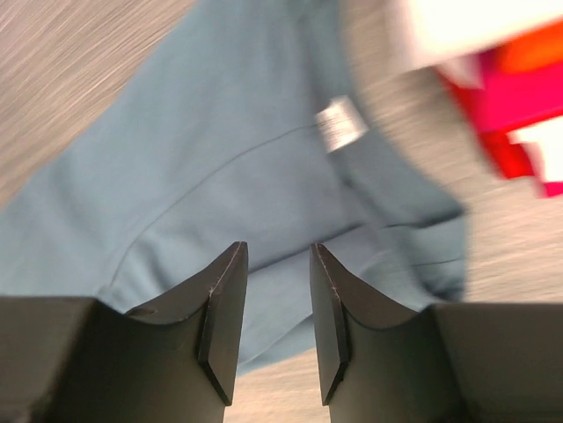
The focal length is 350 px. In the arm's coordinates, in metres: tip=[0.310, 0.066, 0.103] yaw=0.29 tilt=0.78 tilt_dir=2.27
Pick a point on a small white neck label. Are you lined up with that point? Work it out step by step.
Small white neck label: at (343, 125)
Spot straight below the gripper: (327, 217)
Error right in the picture ~ 0.009 m
Error up in the picture ~ 0.059 m
Picture right, in the arm's axes = (cos(yaw), sin(yaw)) = (cos(0.29), sin(0.29)) = (0.958, 0.286)
Picture up, in the arm's axes = (-sin(yaw), cos(yaw)) = (-0.286, 0.958)
Move = error right * picture right + error up * picture up = 0.009 * (0.958, 0.286) + 0.059 * (-0.286, 0.958) = (-0.008, 0.059) m
Goal = tip + move = (0.310, 0.066) + (-0.008, 0.059) = (0.302, 0.125) m
Length of the move = sqrt((-0.008)**2 + 0.059**2) = 0.060 m
Lined up (within 0.02 m)? 0.060 >= 0.02, so no
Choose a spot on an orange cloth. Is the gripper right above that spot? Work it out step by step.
Orange cloth: at (534, 50)
Spot straight below the gripper: (327, 217)
Error right in the picture ~ 0.084 m
Error up in the picture ~ 0.071 m
Picture right, in the arm's axes = (cos(yaw), sin(yaw)) = (cos(0.29), sin(0.29)) = (0.958, 0.286)
Picture up, in the arm's axes = (-sin(yaw), cos(yaw)) = (-0.286, 0.958)
Move = error right * picture right + error up * picture up = 0.084 * (0.958, 0.286) + 0.071 * (-0.286, 0.958) = (0.060, 0.092) m
Goal = tip + move = (0.310, 0.066) + (0.060, 0.092) = (0.370, 0.158) m
Length of the move = sqrt(0.060**2 + 0.092**2) = 0.110 m
Lined up (within 0.02 m)? 0.110 >= 0.02, so no
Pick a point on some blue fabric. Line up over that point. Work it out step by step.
Blue fabric: at (206, 158)
Spot straight below the gripper: (327, 217)
Error right in the picture ~ -0.092 m
Error up in the picture ~ 0.038 m
Picture right, in the arm's axes = (cos(yaw), sin(yaw)) = (cos(0.29), sin(0.29)) = (0.958, 0.286)
Picture up, in the arm's axes = (-sin(yaw), cos(yaw)) = (-0.286, 0.958)
Move = error right * picture right + error up * picture up = -0.092 * (0.958, 0.286) + 0.038 * (-0.286, 0.958) = (-0.099, 0.010) m
Goal = tip + move = (0.310, 0.066) + (-0.099, 0.010) = (0.211, 0.076) m
Length of the move = sqrt((-0.099)**2 + 0.010**2) = 0.100 m
Lined up to begin with (within 0.02 m)? 0.100 >= 0.02, so no
